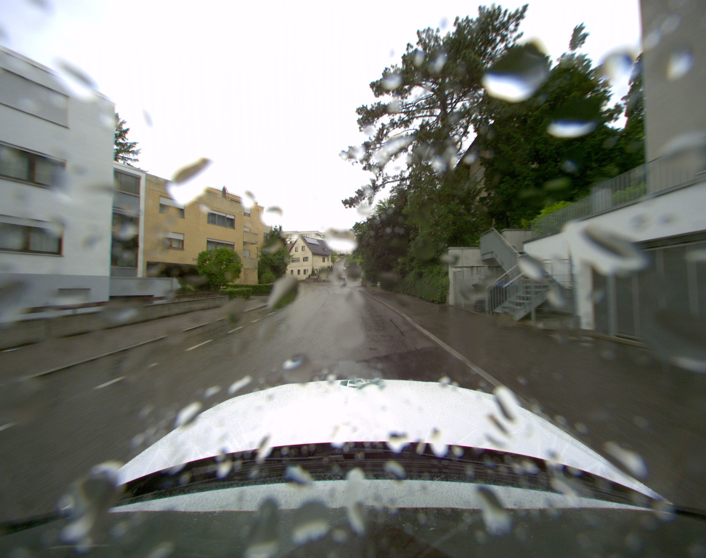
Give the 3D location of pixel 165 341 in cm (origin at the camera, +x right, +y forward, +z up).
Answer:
(-486, 712, -159)

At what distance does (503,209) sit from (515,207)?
82cm

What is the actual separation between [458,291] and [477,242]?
311 centimetres

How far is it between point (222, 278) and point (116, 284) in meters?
5.62

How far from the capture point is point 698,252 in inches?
204

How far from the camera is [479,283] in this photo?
485 inches

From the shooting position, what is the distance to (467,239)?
15.2 metres

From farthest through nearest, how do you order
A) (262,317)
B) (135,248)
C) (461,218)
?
(135,248) > (461,218) > (262,317)

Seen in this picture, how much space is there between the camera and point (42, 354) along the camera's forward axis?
5.63 metres

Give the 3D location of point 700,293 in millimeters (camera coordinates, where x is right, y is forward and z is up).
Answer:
(6817, 5148, -281)

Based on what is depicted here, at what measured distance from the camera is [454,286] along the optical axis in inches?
510

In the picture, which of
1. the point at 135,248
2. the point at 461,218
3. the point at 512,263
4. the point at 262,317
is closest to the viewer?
the point at 512,263

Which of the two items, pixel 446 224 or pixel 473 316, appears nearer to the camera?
pixel 473 316

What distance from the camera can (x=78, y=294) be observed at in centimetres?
1221

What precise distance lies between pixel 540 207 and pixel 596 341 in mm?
8542

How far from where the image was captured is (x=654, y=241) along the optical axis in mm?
6000

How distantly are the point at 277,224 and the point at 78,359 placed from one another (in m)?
38.9

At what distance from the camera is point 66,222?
1189 centimetres

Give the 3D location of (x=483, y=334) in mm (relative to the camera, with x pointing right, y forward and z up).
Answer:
(3367, 6891, -1412)

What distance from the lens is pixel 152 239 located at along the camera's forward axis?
70.9 ft

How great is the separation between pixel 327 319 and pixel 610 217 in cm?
901

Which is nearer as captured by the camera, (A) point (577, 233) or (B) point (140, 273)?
(A) point (577, 233)

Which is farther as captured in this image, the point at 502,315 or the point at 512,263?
the point at 512,263
